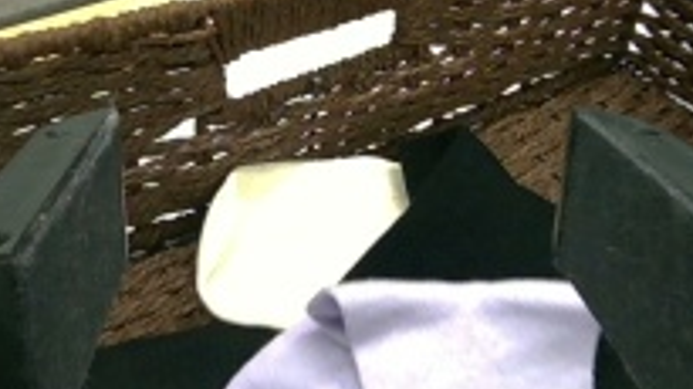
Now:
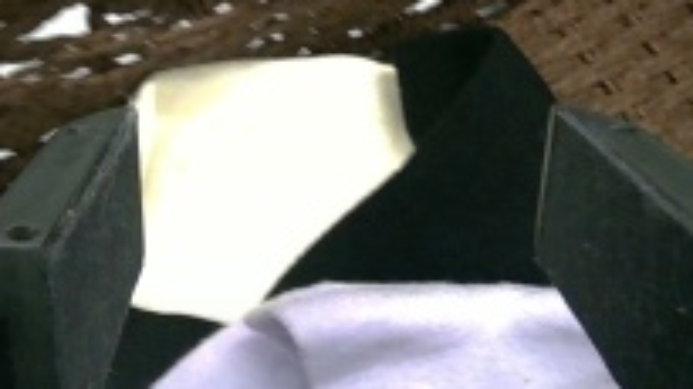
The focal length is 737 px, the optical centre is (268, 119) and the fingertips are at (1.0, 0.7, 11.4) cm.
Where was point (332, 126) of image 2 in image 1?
[358, 201]
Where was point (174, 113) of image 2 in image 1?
[249, 194]
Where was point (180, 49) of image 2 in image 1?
[254, 149]
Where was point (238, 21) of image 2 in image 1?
[291, 131]
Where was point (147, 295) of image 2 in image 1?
[234, 311]
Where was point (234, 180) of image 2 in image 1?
[291, 237]
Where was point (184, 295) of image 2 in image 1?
[257, 312]
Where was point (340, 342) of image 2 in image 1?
[368, 310]
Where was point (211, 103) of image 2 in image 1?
[274, 187]
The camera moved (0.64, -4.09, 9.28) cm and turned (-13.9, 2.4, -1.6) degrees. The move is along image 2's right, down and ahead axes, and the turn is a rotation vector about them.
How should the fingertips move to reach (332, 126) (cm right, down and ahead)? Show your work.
Match in image 1: (358, 201)
Lens distortion: small
Without the rotation = (358, 201) rotated by (13.9, -2.4, 1.6) degrees = (327, 23)
Disparity in y = 23 − 126 = -103 px
Pixels from centre = 23 − 119 = -96 px
Depth = (focal length × move down − pixels from centre × move ahead) ÷ disparity = (737 × (-4.09) − (-96) × 9.28) ÷ (-103) = (-3014.33 − (-890.88)) ÷ (-103) = -2123.45 ÷ (-103) = 20.6 cm
Right of the camera = (x − centre x) × depth ÷ focal length = (332 − 268) × 20.6 ÷ 737 = 1.8 cm
Down from the camera = (y − centre y) × depth ÷ focal length = (126 − 119) × 20.6 ÷ 737 = 0.2 cm
From the fingertips = (right, down, depth) − fingertips = (1.8, 0.2, 20.6) − (1.0, 0.7, 11.4) = (0.8, -0.5, 9.2) cm
Would closing now pinch that exact spot? no
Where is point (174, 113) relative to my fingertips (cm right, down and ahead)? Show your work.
Match in image 1: (249, 194)
Lens distortion: small
Without the rotation = (249, 194) rotated by (13.9, -2.4, 1.6) degrees = (218, 13)
Disparity in y = 13 − 113 = -100 px
Pixels from centre = 13 − 119 = -106 px
Depth = (focal length × move down − pixels from centre × move ahead) ÷ disparity = (737 × (-4.09) − (-106) × 9.28) ÷ (-100) = (-3014.33 − (-983.68)) ÷ (-100) = -2030.65 ÷ (-100) = 20.3 cm
Right of the camera = (x − centre x) × depth ÷ focal length = (174 − 268) × 20.3 ÷ 737 = -2.6 cm
Down from the camera = (y − centre y) × depth ÷ focal length = (113 − 119) × 20.3 ÷ 737 = -0.2 cm
From the fingertips = (right, down, depth) − fingertips = (-2.6, -0.2, 20.3) − (1.0, 0.7, 11.4) = (-3.6, -0.9, 8.9) cm
Would closing now pinch that exact spot? no
